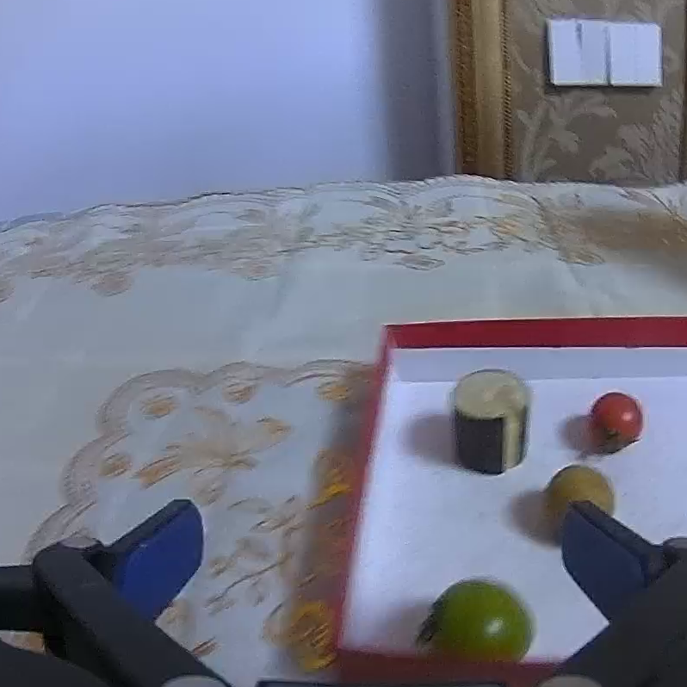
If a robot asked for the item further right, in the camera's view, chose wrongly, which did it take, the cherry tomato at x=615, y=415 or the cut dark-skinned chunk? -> the cut dark-skinned chunk
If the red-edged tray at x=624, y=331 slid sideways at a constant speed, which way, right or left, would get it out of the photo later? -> left
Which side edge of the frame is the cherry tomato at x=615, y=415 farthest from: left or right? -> left
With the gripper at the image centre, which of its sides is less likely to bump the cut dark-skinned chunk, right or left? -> left
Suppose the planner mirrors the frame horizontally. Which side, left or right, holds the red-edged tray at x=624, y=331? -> left
